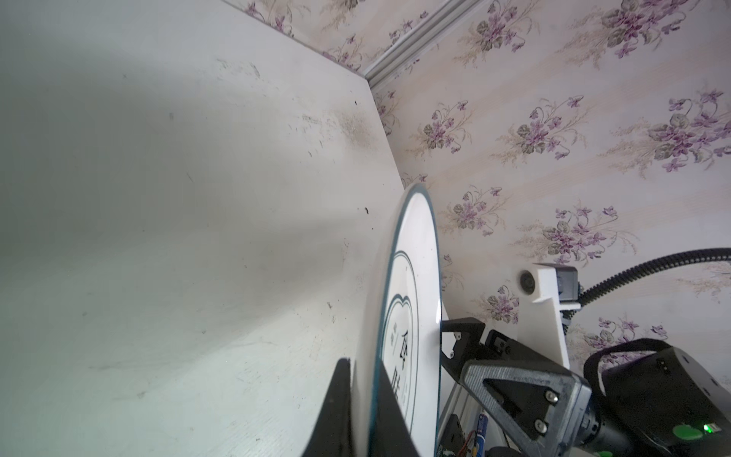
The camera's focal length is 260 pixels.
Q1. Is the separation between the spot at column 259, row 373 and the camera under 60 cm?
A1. Yes

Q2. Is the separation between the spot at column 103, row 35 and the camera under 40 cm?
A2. Yes

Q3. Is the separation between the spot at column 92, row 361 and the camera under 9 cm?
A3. No

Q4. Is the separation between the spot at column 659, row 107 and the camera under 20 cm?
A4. No

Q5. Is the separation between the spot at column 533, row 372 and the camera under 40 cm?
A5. Yes

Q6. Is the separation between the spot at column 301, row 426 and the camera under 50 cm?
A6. Yes

